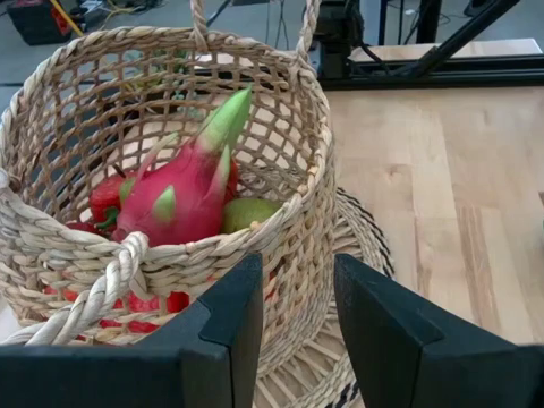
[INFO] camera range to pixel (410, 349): 60 mm
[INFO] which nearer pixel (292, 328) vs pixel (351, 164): Pixel (292, 328)
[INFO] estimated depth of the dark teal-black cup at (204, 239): Dark teal-black cup not visible
